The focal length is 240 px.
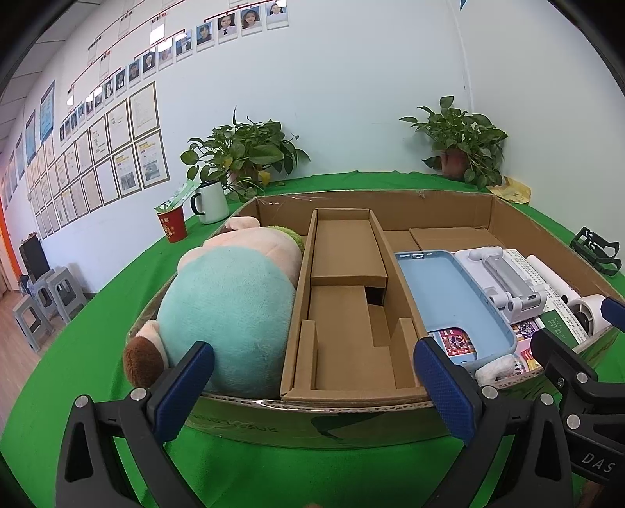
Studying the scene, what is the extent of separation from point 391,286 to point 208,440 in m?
0.19

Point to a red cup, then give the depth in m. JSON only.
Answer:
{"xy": [172, 225], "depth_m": 0.490}

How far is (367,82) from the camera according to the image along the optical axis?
789 mm

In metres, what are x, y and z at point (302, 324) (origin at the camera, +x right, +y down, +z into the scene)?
(-0.006, 0.030, 0.133)

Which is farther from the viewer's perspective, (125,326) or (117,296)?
(117,296)

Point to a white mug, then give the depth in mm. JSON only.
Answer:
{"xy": [211, 203], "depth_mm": 565}

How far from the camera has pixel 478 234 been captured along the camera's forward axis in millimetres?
352

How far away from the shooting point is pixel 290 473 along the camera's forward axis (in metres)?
0.11

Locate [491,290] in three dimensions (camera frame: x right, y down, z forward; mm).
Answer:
(173, 20, 182)

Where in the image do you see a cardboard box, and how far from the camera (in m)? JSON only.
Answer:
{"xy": [352, 426], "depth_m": 0.097}

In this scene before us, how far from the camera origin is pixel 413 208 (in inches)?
14.47

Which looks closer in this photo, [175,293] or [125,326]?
[175,293]

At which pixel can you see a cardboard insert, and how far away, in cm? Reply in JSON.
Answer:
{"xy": [348, 281], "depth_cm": 19.7}

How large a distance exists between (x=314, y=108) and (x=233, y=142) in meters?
0.40

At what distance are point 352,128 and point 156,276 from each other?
37.82 inches

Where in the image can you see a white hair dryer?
(578,309)

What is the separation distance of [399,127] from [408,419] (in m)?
1.13

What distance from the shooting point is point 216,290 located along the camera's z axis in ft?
0.39

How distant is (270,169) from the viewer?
3.229ft

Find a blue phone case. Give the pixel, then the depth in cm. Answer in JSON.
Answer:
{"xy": [453, 305], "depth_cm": 18.4}

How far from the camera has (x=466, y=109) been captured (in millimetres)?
774

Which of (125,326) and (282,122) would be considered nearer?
(125,326)

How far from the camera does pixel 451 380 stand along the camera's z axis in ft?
0.23
